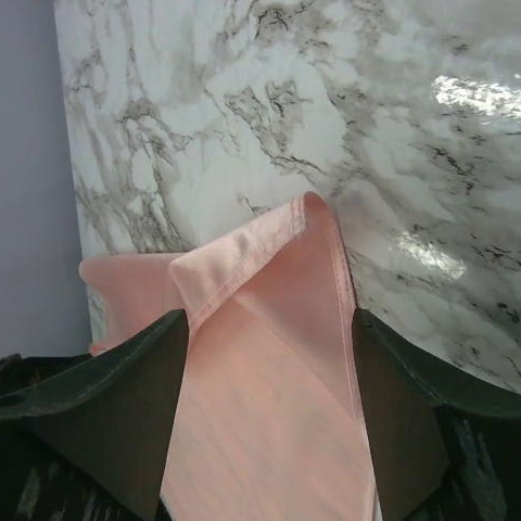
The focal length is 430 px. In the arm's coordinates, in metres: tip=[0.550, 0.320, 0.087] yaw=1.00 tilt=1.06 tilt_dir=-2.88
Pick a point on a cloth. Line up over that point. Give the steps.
Cloth: pixel (269, 440)
Spot straight below the gripper: (380, 287)
Gap right in the picture ≈ -0.094 m
Gap up in the picture ≈ -0.133 m
Picture right, in the arm's axes = (cos(yaw), sin(yaw)) = (cos(1.00), sin(1.00)) = (0.540, 0.841)
Picture up, in the arm's axes = (-sin(yaw), cos(yaw)) = (-0.841, 0.540)
Move = gap right × picture right + gap up × picture up = -0.094 × (0.540, 0.841) + (-0.133) × (-0.841, 0.540) = (0.061, -0.151) m
New position = tip + move = (0.550, 0.320) + (0.061, -0.151) = (0.611, 0.169) m
Length of the move = √(0.061² + (-0.151)²) = 0.163 m
Lined up already (within 0.02 m)? 0.163 ≥ 0.02, so no
